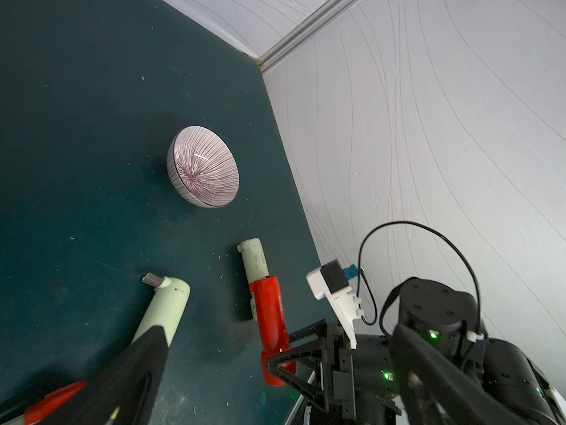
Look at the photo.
Given pixel (191, 123) and the red flashlight at (270, 324), return the one closer to the camera. -> The red flashlight at (270, 324).
Is it the case that pixel (421, 374) lies farther from the camera than pixel (134, 52)? -> No.
How far do you reckon pixel (359, 54) is from the red flashlight at (270, 324) (centimetres)? Round it. Write numbers in words. -> Sixty-two centimetres.
Range to pixel (359, 54) (centimetres)? Round it. Write numbers in words. -> Fifty-nine centimetres.
Tell me how far into the scene pixel (403, 71) sits, measured from the camera. Use centimetres. Round it. Write numbers in words. -> Fifty-five centimetres.
how far is it pixel (403, 71) to pixel (387, 164)
Use centimetres. Round it. Write numbers in words. -> Twenty centimetres.
